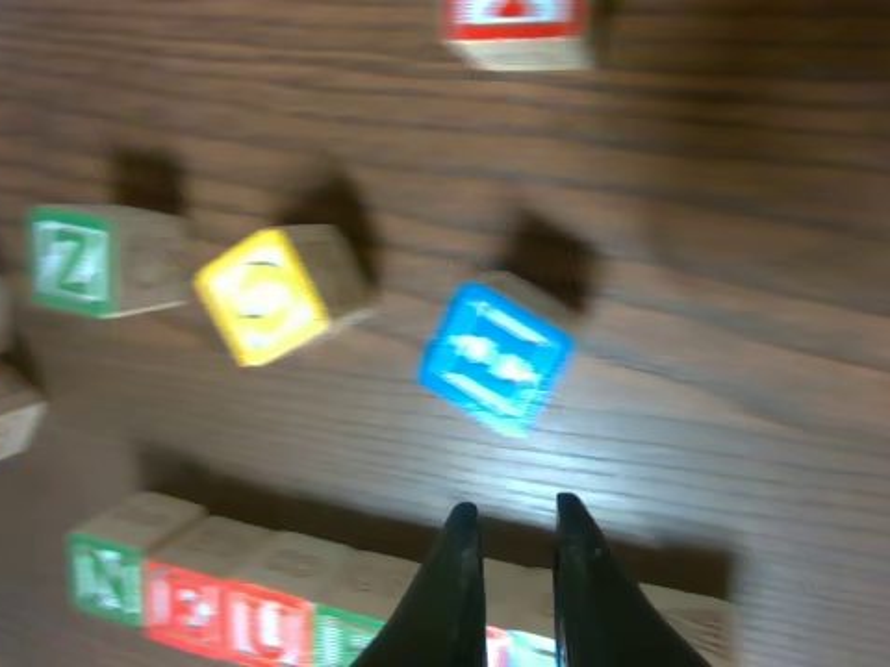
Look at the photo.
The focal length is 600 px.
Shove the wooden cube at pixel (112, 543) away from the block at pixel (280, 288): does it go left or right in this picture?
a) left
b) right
a)
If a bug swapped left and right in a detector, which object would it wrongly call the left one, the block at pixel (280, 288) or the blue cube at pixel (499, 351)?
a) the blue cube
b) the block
a)
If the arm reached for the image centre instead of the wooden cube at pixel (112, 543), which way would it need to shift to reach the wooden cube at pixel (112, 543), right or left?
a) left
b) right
a)
